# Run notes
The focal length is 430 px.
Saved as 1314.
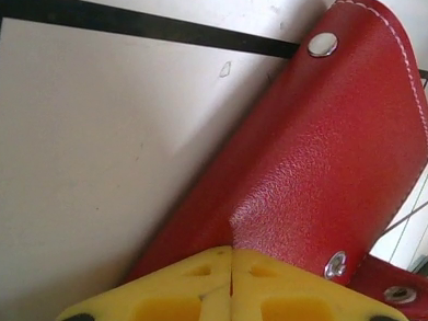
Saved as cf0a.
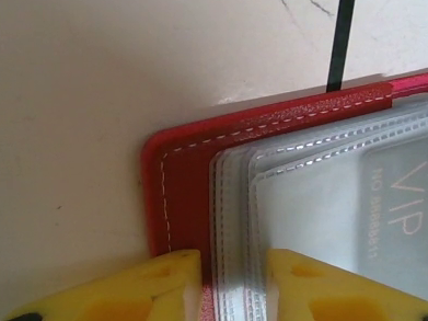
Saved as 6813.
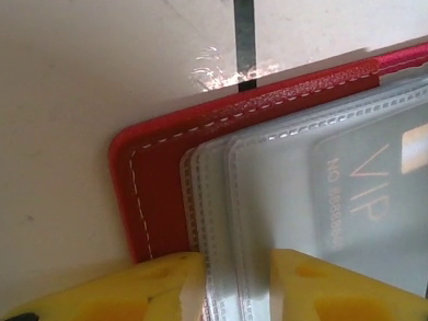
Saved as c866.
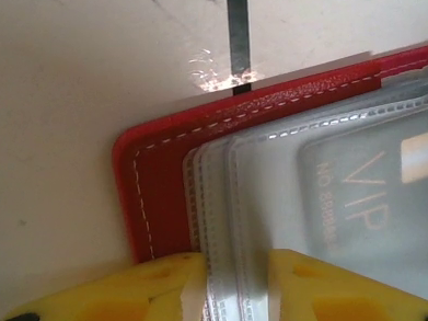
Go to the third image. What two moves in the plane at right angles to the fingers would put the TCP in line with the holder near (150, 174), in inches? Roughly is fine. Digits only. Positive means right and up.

(-1, +1)

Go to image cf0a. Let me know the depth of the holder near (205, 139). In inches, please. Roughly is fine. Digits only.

3

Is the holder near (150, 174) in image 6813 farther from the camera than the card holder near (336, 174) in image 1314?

Nope

